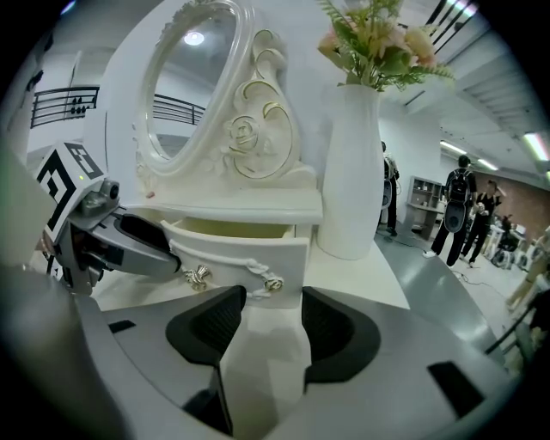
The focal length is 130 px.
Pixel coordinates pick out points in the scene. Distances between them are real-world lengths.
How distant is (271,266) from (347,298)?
0.056 m

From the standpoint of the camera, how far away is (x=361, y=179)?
0.477ft

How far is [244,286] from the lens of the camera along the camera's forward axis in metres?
0.101

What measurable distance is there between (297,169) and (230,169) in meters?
0.131

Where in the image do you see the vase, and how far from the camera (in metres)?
[351, 171], 0.150 metres

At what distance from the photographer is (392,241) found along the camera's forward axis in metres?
1.444

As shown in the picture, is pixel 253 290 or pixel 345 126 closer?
pixel 253 290

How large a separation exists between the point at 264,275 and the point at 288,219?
0.152ft

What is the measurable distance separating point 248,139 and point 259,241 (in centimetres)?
18.1

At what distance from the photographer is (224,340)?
0.066 meters

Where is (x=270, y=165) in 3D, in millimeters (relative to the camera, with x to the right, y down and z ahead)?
(-5, -100, 211)

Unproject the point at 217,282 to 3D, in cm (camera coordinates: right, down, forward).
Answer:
(-5.0, 5.3, 10.6)

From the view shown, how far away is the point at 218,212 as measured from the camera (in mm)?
115

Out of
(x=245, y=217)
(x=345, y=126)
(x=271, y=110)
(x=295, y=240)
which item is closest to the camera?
(x=295, y=240)

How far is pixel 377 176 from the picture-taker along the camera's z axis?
13.6 centimetres

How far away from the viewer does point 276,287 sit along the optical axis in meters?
0.097

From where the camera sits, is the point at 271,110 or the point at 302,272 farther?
the point at 271,110

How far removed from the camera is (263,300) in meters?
0.105
